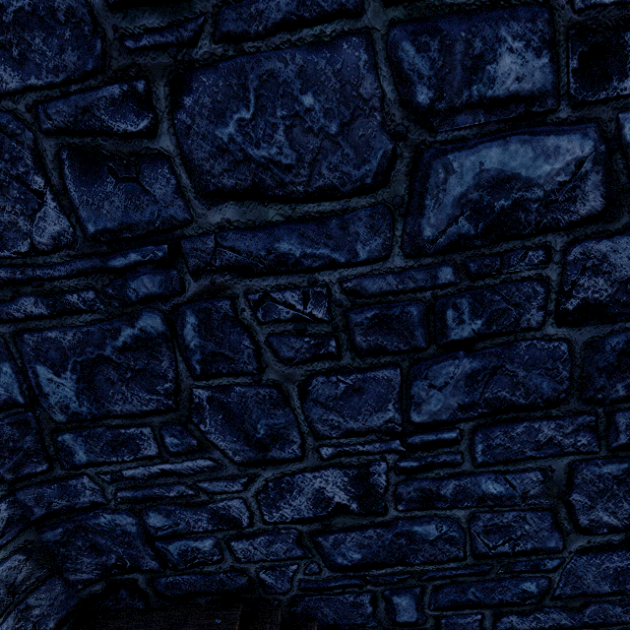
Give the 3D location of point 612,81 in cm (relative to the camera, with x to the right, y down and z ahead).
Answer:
(155, -122, 164)

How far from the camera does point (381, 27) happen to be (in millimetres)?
1599

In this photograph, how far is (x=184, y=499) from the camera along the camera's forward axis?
2672 millimetres

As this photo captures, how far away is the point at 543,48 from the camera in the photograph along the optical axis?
5.26ft

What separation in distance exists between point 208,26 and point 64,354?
7.44 ft

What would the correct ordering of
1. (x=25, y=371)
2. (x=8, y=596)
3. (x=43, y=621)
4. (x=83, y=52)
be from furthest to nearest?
(x=43, y=621) > (x=8, y=596) > (x=25, y=371) > (x=83, y=52)

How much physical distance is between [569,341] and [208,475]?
2.85m

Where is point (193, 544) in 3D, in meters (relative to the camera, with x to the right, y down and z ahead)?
(-1.10, 2.08, 2.84)

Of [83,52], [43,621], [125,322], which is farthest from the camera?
[43,621]

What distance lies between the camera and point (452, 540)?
272cm

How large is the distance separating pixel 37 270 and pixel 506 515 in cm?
396

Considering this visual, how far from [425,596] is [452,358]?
246 centimetres

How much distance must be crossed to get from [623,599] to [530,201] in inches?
148

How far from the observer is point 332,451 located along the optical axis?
8.06 ft

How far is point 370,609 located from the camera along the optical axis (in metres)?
3.04

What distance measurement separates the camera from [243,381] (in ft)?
7.50

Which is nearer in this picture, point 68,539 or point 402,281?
point 402,281

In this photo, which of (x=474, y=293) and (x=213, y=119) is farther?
(x=474, y=293)

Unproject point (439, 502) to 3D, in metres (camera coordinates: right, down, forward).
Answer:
(1.02, 1.54, 2.58)

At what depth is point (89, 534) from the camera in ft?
9.34

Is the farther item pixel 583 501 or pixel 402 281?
pixel 583 501

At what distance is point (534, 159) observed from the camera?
1.77m

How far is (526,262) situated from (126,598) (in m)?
4.62
